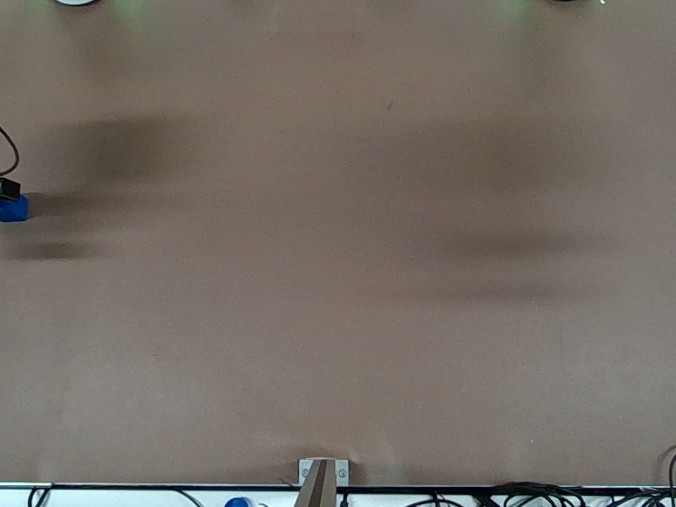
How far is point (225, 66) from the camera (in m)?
1.23
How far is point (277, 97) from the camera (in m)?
1.21
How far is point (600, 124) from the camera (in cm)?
117.0
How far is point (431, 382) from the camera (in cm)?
100.9
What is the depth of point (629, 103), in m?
1.19
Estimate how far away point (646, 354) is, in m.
1.02
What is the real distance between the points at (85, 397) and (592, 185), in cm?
98.8
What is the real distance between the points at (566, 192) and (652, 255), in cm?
18.3
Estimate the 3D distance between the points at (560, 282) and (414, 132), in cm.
38.4
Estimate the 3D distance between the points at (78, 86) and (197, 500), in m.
0.82
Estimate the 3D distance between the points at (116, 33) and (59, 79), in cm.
15.3
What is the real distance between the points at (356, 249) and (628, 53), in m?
0.70
